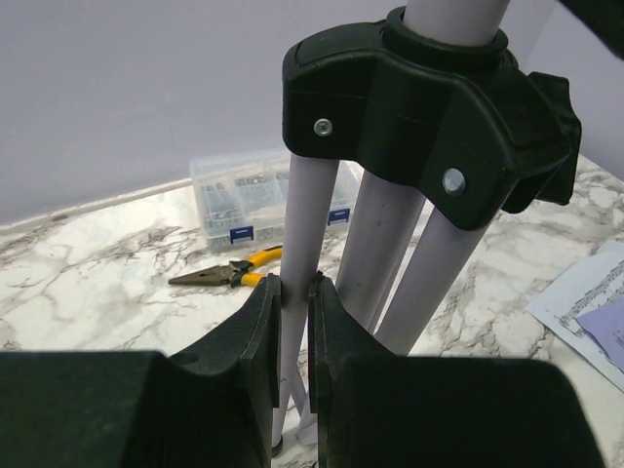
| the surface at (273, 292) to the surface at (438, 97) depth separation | 1.9 inches |
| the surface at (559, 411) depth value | 1.2 inches |
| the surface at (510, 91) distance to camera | 2.9 inches |
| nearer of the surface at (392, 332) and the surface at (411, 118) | The surface at (411, 118) |
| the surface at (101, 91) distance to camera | 16.3 inches |
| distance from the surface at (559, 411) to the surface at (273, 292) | 3.9 inches |
